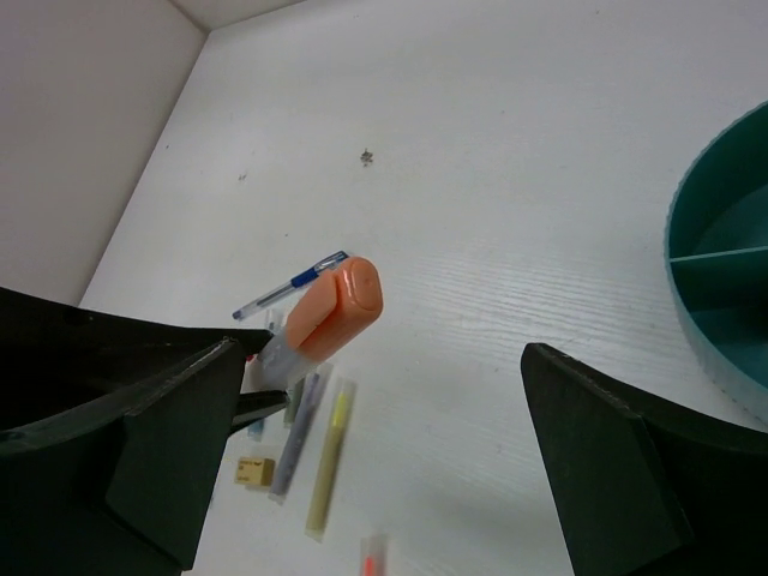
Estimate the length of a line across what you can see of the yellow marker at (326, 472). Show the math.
True size: about 11.8 cm
Edges: (313, 536), (347, 380)
Size in the image = sqrt((347 - 313)^2 + (536 - 380)^2) = 160 px
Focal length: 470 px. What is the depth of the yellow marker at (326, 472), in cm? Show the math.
Distance = focal length * true size / size in the image = 470 * 11.8 / 160 = 34.7 cm
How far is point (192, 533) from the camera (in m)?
0.11
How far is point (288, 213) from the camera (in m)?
0.51
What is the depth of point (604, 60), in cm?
36.1
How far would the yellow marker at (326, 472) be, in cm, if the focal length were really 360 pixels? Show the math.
Distance = focal length * true size / size in the image = 360 * 11.8 / 160 = 26.6 cm
